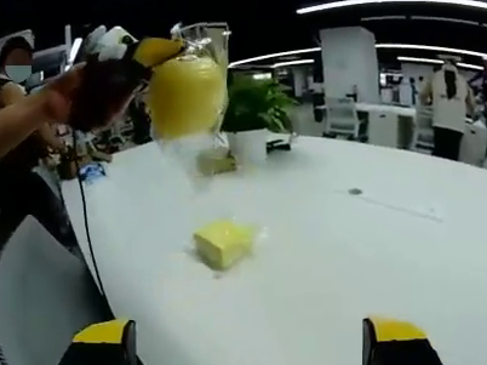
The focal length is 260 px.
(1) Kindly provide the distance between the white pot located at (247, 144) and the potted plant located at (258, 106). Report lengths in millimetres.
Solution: 141 millimeters
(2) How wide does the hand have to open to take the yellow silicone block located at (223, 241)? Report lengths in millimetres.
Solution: 88 millimeters
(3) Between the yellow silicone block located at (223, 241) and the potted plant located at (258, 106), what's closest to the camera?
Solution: The yellow silicone block
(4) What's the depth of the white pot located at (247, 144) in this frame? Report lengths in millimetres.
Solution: 870 millimeters
